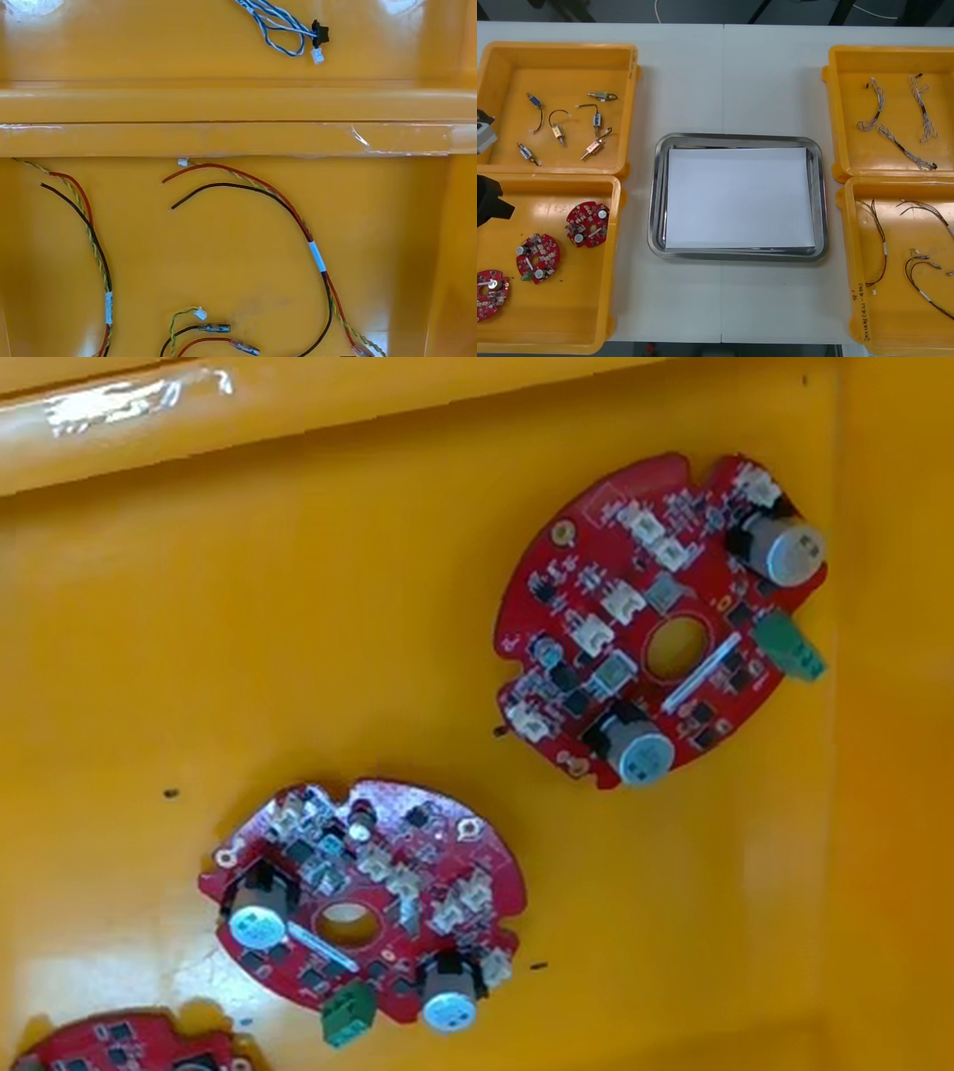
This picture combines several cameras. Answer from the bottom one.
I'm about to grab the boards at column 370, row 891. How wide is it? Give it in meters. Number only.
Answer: 0.09
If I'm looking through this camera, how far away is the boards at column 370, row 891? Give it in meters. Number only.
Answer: 0.26
